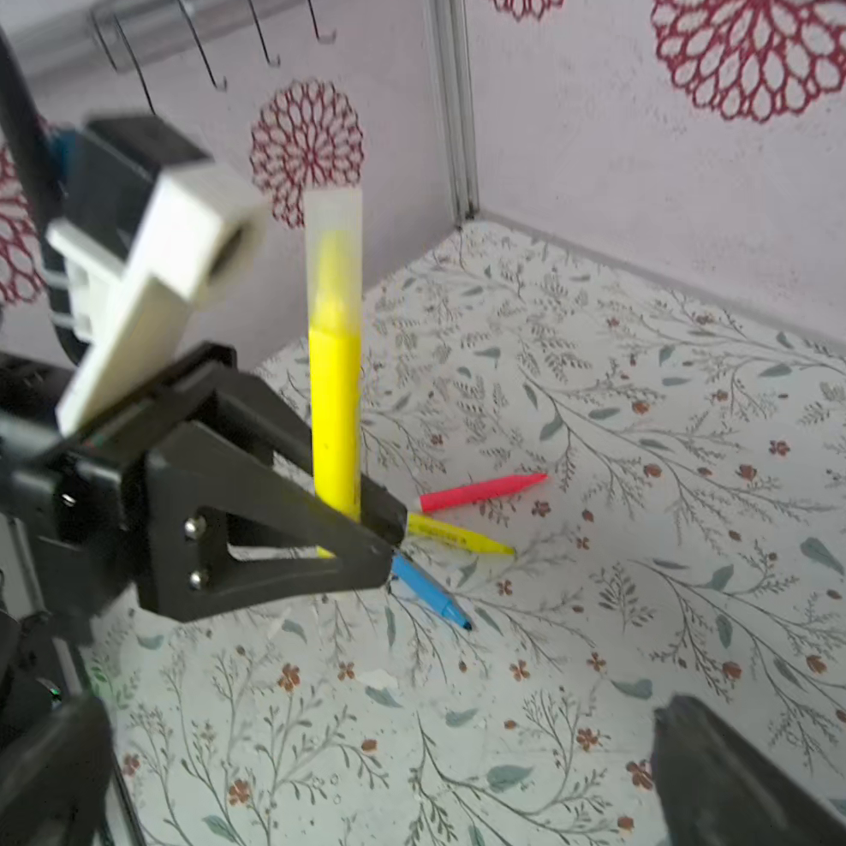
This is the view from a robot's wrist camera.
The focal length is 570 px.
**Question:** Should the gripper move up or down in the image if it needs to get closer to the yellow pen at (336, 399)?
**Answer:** Up

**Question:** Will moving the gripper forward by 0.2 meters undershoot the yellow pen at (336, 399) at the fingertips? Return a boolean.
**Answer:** False

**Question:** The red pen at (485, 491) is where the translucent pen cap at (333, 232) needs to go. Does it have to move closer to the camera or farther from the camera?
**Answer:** Farther

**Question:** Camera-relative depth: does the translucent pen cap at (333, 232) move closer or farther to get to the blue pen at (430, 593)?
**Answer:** Farther

